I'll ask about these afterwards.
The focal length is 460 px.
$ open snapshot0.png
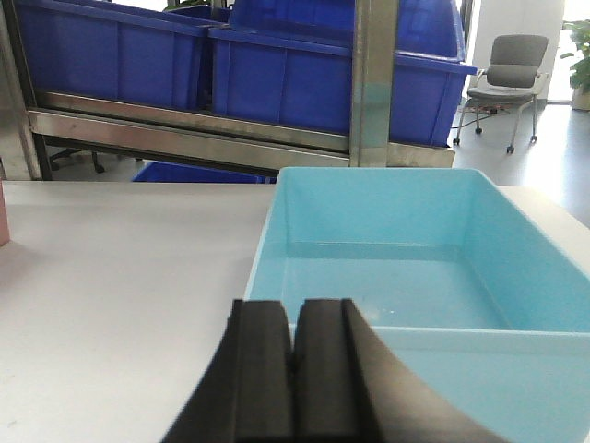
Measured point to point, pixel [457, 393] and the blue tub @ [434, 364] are 2.5 centimetres apart.
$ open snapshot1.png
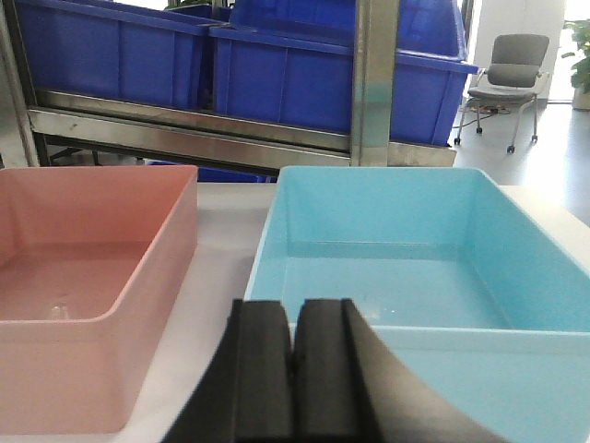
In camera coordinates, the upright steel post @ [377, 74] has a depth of 72.7 centimetres.
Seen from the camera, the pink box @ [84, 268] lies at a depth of 51.9 centimetres.
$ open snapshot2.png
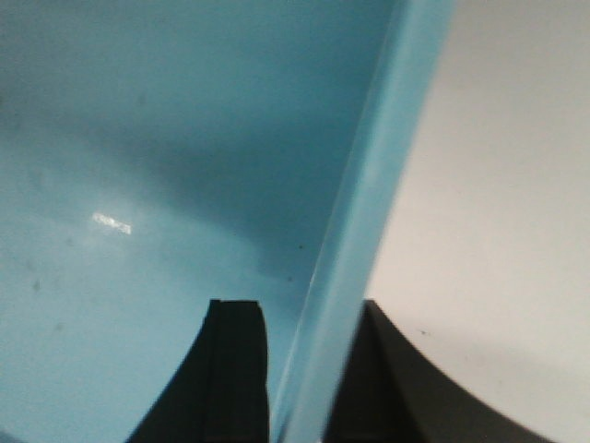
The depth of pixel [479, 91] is 34.3 centimetres.
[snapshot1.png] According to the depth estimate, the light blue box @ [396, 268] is 51.9 centimetres from the camera.
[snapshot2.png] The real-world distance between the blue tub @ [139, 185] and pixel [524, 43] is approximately 31.3 centimetres.
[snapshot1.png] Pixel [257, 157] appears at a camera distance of 78.4 centimetres.
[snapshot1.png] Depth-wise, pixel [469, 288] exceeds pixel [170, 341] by 6.8 centimetres.
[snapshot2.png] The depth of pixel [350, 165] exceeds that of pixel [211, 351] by 7.6 centimetres.
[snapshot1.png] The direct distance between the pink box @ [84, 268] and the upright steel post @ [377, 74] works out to 50.7 centimetres.
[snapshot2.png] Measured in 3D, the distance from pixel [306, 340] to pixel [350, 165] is 6.4 centimetres.
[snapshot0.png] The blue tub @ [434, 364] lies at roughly 27.2 centimetres from the camera.
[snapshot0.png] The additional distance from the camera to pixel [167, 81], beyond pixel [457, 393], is 52.7 centimetres.
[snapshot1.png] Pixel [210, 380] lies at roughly 8.1 centimetres from the camera.
